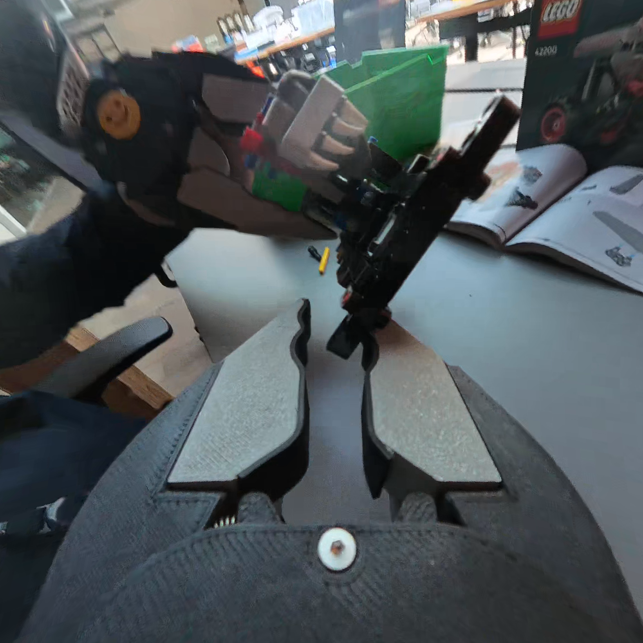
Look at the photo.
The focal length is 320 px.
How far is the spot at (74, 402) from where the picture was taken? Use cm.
34.4cm
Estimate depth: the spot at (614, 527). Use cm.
11.8cm
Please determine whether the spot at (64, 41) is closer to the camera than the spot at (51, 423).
yes
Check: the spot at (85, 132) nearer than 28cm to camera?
yes
